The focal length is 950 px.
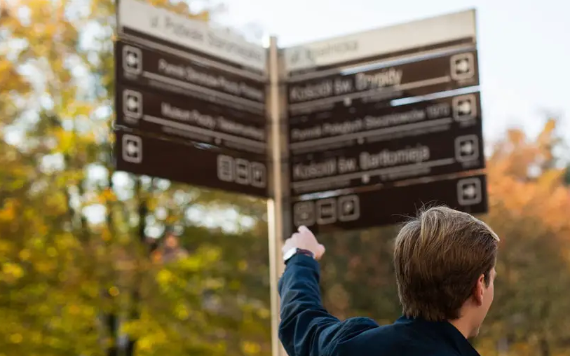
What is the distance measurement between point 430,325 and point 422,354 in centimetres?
8

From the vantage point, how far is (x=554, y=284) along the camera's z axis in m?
26.3

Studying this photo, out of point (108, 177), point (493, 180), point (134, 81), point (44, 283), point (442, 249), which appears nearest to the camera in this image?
point (442, 249)

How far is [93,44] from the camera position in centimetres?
2014

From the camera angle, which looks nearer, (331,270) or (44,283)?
(44,283)

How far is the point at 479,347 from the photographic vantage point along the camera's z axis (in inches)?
1281

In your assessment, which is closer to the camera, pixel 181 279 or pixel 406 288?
pixel 406 288

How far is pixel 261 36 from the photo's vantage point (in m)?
19.6

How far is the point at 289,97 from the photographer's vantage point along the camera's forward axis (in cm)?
673

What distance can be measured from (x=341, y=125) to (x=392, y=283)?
15.6 metres

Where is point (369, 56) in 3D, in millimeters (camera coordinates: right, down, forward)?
(564, -808, 6332)

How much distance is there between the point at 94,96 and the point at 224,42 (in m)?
13.9

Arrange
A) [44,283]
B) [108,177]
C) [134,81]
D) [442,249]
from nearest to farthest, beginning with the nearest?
1. [442,249]
2. [134,81]
3. [44,283]
4. [108,177]

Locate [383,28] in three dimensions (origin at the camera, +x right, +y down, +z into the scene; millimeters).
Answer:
(647, -986, 6276)

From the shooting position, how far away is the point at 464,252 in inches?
83.7

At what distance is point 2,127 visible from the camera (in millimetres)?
18223

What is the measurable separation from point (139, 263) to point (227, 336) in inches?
128

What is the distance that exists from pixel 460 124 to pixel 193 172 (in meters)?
1.69

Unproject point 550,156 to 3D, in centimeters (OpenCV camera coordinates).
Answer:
(1101, -89, 3925)

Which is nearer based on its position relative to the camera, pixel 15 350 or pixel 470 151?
pixel 470 151

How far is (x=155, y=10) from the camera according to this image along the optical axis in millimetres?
6037

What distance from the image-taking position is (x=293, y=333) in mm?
2464

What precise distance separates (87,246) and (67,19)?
516 centimetres
